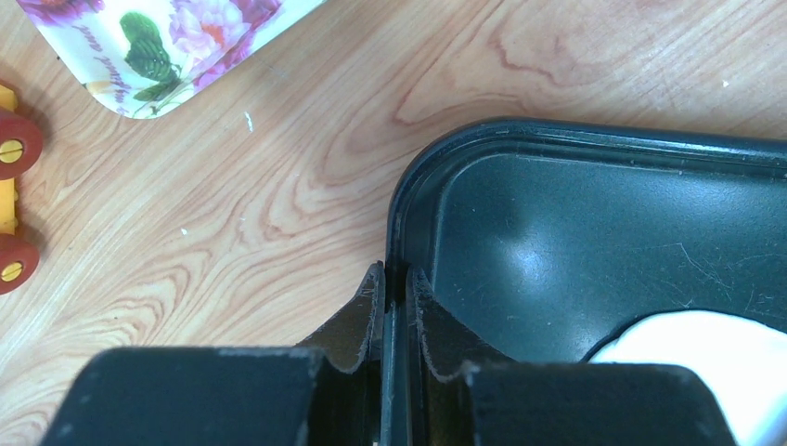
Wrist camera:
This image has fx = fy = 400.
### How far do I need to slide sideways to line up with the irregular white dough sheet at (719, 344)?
12.6 centimeters to the right

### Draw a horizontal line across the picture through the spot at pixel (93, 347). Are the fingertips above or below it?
above

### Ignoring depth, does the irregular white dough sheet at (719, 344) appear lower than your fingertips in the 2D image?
yes

